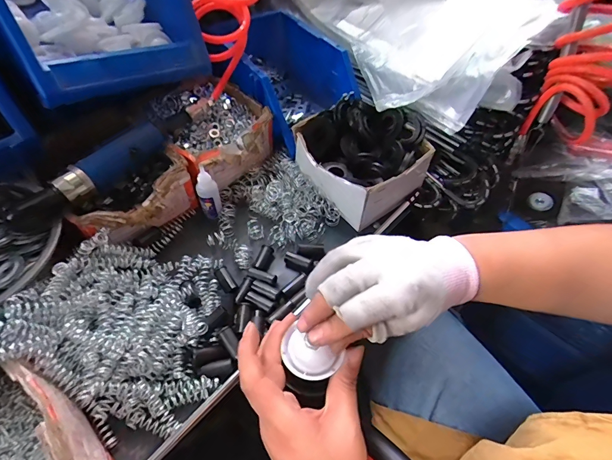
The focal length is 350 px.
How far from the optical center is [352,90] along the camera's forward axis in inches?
20.86

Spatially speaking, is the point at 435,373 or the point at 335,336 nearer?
the point at 335,336

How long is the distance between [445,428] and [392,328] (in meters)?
0.274

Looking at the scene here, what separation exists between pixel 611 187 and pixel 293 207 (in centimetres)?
47.7

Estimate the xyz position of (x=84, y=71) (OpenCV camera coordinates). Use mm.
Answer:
(-228, -163, 361)

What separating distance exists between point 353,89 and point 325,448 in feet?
1.530

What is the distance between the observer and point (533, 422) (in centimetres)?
27.2

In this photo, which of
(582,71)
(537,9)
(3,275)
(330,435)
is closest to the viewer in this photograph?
(330,435)

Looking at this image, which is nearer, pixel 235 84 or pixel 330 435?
pixel 330 435

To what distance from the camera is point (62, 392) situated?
0.293 meters

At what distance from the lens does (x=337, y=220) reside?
0.460m

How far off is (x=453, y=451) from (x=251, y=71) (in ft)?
1.800

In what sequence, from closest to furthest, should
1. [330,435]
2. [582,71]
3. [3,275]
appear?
[330,435] → [3,275] → [582,71]

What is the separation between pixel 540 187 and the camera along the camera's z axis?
1.862 ft

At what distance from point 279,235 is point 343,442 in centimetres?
24.2

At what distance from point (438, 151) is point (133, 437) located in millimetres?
502

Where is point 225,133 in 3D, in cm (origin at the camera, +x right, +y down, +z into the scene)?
(-11.3, -13.5, 49.0)

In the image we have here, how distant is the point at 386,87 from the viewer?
508 millimetres

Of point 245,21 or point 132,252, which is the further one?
point 245,21

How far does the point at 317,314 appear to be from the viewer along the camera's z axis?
0.262m

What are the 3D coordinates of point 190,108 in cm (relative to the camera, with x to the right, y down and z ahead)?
(-14.7, -15.5, 44.8)

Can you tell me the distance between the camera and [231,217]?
0.449 metres

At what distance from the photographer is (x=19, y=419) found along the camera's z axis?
28.1 centimetres
